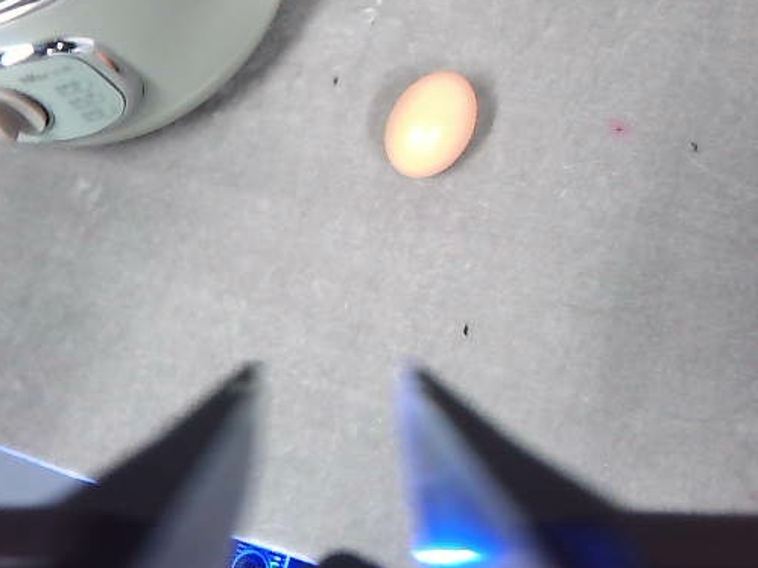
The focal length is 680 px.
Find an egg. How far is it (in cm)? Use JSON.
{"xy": [430, 126], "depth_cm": 35.1}
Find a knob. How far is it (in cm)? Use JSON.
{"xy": [8, 114], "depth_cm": 33.8}
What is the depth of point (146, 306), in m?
0.40
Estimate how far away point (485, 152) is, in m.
0.38
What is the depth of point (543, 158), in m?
0.37
